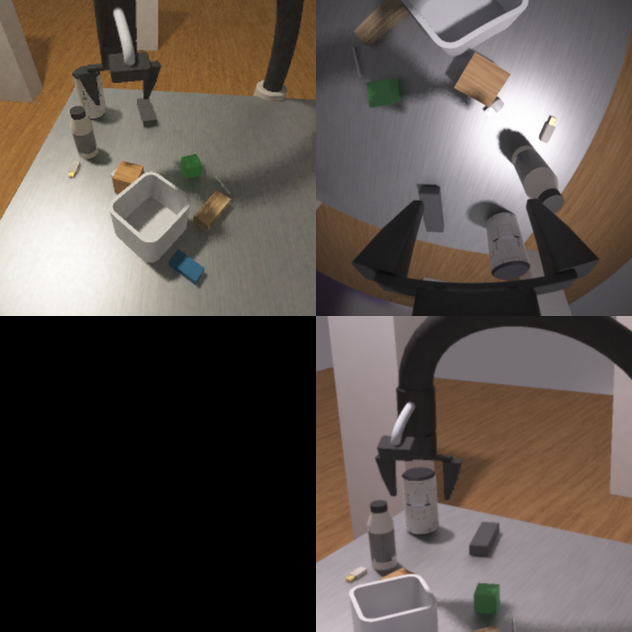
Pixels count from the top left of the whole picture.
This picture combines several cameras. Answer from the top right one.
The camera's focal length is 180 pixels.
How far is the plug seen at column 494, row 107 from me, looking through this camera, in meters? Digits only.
0.242
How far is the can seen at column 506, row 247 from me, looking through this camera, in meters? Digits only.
0.265
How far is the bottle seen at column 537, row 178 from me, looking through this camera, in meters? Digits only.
0.205
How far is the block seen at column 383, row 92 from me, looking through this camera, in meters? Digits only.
0.202
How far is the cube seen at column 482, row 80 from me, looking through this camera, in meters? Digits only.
0.190
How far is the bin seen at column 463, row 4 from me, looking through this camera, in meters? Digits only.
0.180
